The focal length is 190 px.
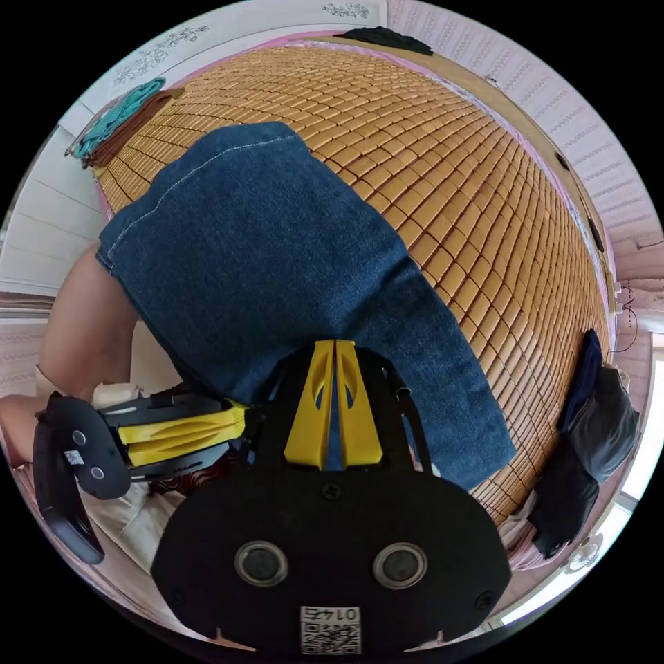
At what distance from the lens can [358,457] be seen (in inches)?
2.33

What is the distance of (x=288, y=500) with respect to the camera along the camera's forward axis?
0.135ft

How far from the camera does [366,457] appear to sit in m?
0.06

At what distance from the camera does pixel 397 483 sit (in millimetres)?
45

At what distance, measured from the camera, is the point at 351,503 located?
0.04 metres
